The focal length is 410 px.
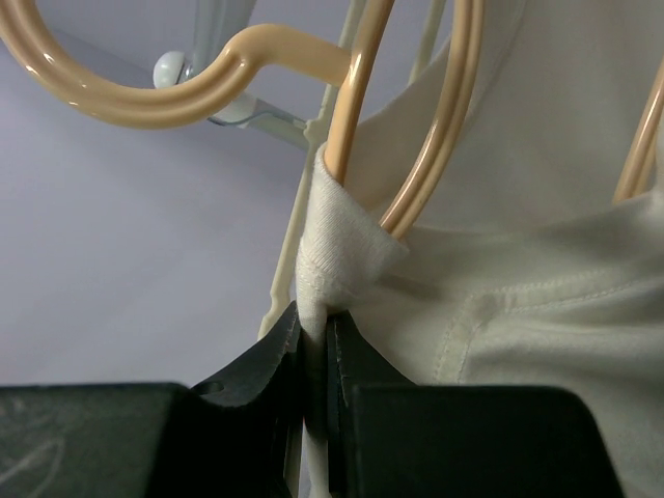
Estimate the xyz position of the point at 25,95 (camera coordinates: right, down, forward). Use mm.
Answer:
(-523, -265, 687)

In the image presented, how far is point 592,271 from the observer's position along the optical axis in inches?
7.86

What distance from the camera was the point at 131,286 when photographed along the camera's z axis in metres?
0.78

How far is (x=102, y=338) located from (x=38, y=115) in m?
0.41

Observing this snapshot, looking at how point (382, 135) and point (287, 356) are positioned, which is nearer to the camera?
point (287, 356)

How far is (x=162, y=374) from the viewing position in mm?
810

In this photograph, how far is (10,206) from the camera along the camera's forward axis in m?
0.69

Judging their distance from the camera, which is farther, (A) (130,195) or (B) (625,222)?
(A) (130,195)

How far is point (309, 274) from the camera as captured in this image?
119 mm

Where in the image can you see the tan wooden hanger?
[358, 93]

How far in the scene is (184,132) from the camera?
2.606ft

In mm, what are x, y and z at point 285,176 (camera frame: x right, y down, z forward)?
(-103, -161, 880)

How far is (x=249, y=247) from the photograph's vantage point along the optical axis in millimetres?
860

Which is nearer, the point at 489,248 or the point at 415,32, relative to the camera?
the point at 489,248

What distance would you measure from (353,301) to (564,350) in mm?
132

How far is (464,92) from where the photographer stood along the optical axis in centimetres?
11.7

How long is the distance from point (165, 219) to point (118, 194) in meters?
0.09

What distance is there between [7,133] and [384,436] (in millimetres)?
879
